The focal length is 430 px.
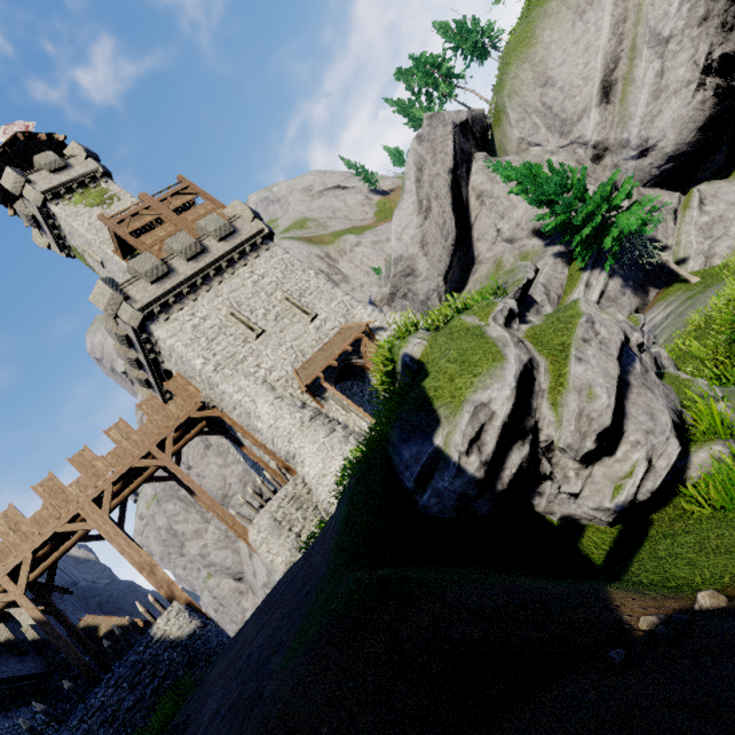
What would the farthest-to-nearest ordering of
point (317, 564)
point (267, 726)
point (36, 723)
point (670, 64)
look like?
point (670, 64)
point (36, 723)
point (317, 564)
point (267, 726)

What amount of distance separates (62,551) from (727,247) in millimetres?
41773

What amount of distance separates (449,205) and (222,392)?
73.9 feet

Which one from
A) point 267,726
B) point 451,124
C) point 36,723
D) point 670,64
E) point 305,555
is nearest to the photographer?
point 267,726

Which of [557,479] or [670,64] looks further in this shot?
[670,64]

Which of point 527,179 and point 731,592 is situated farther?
point 527,179

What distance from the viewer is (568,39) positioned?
104 feet

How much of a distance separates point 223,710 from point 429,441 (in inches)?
231

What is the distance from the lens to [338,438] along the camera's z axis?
20753 millimetres

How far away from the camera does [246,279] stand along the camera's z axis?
25.7 m

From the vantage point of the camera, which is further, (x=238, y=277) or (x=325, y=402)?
(x=238, y=277)

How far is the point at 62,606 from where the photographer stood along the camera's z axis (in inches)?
1243

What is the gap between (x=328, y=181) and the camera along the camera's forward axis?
7502 cm

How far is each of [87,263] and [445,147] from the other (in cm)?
2962

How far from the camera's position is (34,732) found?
605 inches

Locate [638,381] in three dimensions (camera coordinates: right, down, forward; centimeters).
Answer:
(490, 26, 807)

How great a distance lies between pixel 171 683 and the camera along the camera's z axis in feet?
55.0

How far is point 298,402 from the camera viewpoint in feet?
71.3

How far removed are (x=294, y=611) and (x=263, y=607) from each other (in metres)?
6.34

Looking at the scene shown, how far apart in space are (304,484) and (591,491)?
17095mm

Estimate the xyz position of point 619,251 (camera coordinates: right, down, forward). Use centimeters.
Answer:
(1586, -732, 2802)

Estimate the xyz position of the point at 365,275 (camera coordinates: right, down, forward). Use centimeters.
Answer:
(-43, -1154, 5403)

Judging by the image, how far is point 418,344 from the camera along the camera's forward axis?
34.6ft
